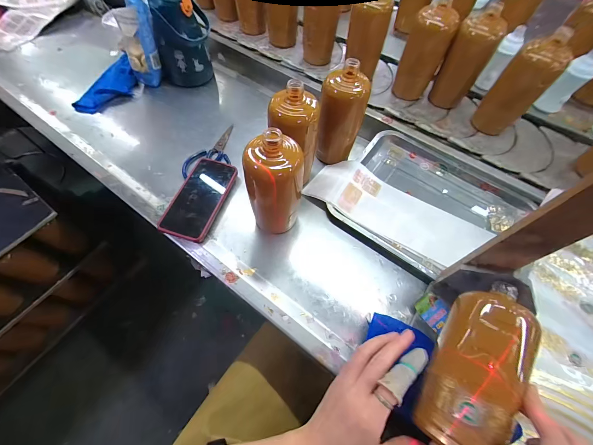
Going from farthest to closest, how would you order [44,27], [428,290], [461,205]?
[44,27], [461,205], [428,290]

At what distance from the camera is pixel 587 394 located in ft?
1.156

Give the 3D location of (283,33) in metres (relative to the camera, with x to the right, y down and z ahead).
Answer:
(-0.038, -0.527, 0.725)

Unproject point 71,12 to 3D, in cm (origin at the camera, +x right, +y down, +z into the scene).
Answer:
(-68.9, -64.3, 79.9)

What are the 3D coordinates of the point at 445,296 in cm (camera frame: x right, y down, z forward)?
(22.6, 11.2, 39.4)

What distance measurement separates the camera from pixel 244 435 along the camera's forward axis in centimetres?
40.4

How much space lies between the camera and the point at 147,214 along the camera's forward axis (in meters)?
0.458

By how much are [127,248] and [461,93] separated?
3.751ft

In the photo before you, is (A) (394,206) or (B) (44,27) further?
(B) (44,27)

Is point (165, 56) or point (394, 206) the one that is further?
point (165, 56)

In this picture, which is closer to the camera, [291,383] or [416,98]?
[291,383]

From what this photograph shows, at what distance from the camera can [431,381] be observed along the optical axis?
11.11 inches

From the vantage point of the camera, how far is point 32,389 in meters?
0.847

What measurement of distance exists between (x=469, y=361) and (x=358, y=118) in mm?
396

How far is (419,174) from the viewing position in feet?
1.794

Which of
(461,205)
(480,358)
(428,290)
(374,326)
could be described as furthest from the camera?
(461,205)

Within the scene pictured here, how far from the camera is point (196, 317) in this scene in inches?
41.18

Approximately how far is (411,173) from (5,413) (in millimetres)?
1387

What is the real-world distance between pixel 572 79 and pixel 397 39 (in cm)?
45.2

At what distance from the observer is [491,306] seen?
11.19 inches

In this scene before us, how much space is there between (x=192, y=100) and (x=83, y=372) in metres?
0.981

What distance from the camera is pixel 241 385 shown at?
17.30 inches

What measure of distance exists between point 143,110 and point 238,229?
42.4cm
